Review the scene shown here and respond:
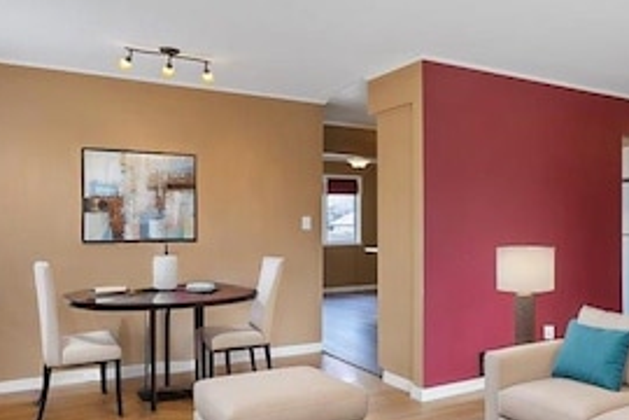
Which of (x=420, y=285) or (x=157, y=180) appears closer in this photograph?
(x=420, y=285)

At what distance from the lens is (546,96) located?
17.4 ft

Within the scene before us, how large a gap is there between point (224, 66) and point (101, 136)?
1.22 metres

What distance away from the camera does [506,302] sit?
16.8 ft

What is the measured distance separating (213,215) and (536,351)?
3601 millimetres

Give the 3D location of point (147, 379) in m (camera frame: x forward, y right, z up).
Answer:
(5.77, -1.26, -1.36)

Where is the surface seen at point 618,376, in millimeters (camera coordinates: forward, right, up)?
(3082, 1521, -842)

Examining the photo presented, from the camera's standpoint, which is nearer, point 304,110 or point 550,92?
point 550,92

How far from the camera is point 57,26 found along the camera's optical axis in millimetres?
4660

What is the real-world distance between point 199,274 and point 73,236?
102 cm

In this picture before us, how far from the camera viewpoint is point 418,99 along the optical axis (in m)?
4.87

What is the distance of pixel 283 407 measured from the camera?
3.20m

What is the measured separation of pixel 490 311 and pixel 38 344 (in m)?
3.51

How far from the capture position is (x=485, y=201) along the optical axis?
199 inches

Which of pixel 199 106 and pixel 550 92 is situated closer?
pixel 550 92

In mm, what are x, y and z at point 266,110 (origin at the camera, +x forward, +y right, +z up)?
(6536, -384, 922)

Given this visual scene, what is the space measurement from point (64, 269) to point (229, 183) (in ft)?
4.84

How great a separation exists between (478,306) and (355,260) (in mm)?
7075

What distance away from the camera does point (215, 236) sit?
636cm

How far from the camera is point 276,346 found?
649 cm

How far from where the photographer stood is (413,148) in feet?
16.2
